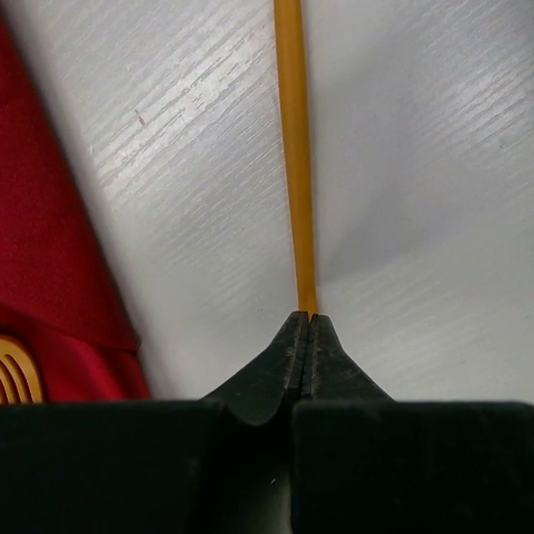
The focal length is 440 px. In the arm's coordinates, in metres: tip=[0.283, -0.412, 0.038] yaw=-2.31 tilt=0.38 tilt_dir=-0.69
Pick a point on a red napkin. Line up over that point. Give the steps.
Red napkin: pixel (41, 289)
Where the gripper would land: (313, 292)
Offset right in the picture ~ -0.089 m
Offset up in the picture ~ 0.013 m
Picture right, in the arm's axes = (cos(yaw), sin(yaw)) = (cos(-2.31), sin(-2.31)) = (-0.674, -0.739)
Picture up, in the arm's axes = (-sin(yaw), cos(yaw)) = (0.739, -0.674)
Move = offset right * picture right + offset up * picture up = -0.089 * (-0.674, -0.739) + 0.013 * (0.739, -0.674) = (0.070, 0.057) m
Goal = tip + move = (0.283, -0.412) + (0.070, 0.057) = (0.353, -0.355) m
Distance to move = sqrt(0.070**2 + 0.057**2) = 0.090 m
Lined up before the move (within 0.02 m)? 0.090 >= 0.02, so no
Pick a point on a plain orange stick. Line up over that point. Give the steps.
Plain orange stick: pixel (294, 128)
Where the gripper would land: (313, 292)
Offset right in the picture ~ -0.004 m
Offset up in the picture ~ 0.061 m
Picture right, in the arm's axes = (cos(yaw), sin(yaw)) = (cos(-2.31), sin(-2.31)) = (-0.674, -0.739)
Picture up, in the arm's axes = (-sin(yaw), cos(yaw)) = (0.739, -0.674)
Move = offset right * picture right + offset up * picture up = -0.004 * (-0.674, -0.739) + 0.061 * (0.739, -0.674) = (0.048, -0.038) m
Goal = tip + move = (0.283, -0.412) + (0.048, -0.038) = (0.331, -0.450) m
Distance to move = sqrt(0.048**2 + (-0.038)**2) = 0.061 m
Lined up before the move (within 0.02 m)? 0.061 >= 0.02, so no
